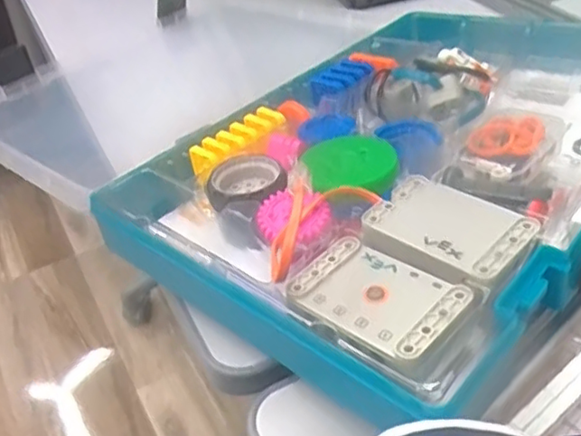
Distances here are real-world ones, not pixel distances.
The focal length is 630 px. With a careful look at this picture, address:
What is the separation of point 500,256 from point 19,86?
1.583ft

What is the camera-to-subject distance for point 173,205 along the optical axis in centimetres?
43.2

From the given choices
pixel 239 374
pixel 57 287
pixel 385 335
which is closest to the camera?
pixel 385 335

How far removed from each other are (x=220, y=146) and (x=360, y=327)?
19.8 centimetres

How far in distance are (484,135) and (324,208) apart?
0.116 meters

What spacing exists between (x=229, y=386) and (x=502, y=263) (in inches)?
6.40

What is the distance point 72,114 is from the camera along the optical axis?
659 mm

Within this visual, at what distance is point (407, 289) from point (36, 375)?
1004 mm

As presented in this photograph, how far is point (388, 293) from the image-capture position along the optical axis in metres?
0.287

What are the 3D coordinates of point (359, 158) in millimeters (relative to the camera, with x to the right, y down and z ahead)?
(41, -36, 379)

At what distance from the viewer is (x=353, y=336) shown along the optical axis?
0.272 m

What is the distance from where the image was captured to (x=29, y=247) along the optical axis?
139.9cm

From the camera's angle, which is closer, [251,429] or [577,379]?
[577,379]

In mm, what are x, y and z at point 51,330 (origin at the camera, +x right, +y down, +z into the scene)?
(-447, 211, 1156)

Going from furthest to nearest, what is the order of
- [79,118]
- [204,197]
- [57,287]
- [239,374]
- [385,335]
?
[57,287]
[79,118]
[204,197]
[239,374]
[385,335]

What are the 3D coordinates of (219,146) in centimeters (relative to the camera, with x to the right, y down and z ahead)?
(-4.9, -4.9, 42.6)

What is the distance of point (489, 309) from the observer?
0.271 meters

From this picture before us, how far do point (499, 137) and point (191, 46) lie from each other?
1.441ft

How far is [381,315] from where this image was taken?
27.9 cm

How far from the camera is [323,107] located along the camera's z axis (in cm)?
46.0

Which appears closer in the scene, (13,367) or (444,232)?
(444,232)

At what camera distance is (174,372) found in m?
1.051

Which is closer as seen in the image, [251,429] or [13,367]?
[251,429]
